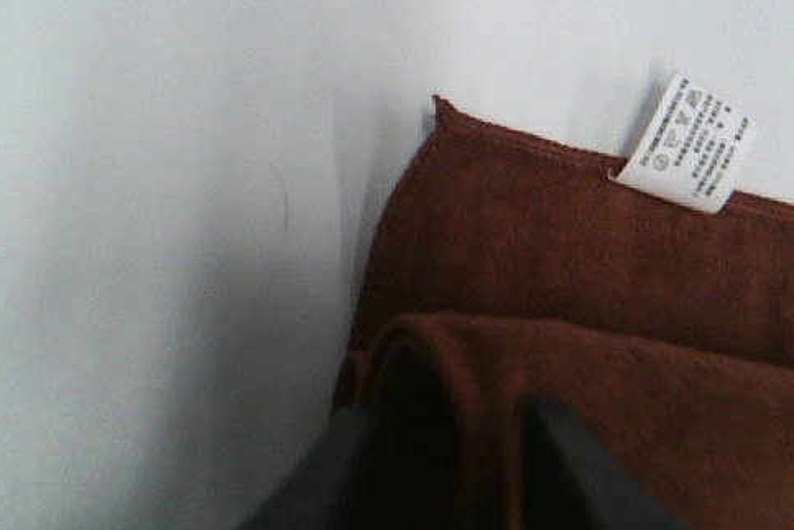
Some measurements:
How far must I translate sideways so my jaws align with the small white tag at (686, 162)? Give it in cm. A rough figure will do. Don't use digits. -> Right six centimetres
Which way in the onboard image, up or down, gets the tool pointing at the small white tag at (686, 162)? -> Up
How far in front of the end effector tip, along its axis, is the small white tag at (686, 162)? Give it in cm. A rough figure will do. Don't use digits. -> Nine centimetres
